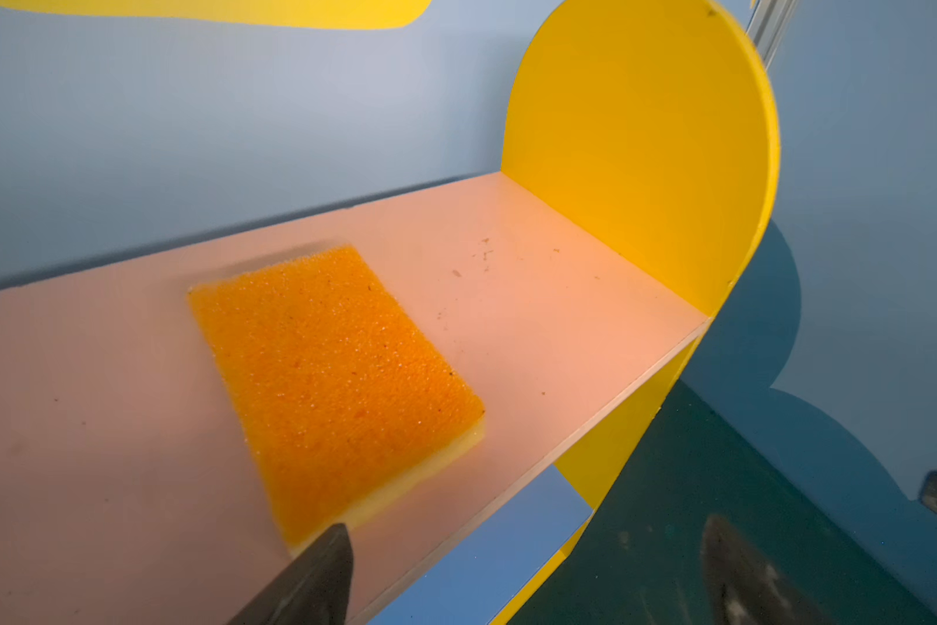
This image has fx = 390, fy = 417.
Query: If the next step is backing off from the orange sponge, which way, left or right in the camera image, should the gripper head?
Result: right
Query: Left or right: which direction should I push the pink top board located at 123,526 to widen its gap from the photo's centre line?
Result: left
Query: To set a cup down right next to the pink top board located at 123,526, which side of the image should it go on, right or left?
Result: left
